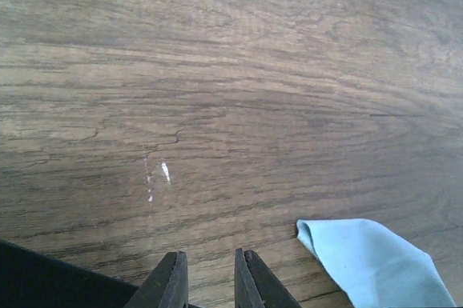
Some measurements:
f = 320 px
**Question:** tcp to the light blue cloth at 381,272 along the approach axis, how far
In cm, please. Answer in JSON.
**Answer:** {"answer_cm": 7}

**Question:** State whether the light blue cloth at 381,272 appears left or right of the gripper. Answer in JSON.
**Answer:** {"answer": "right"}

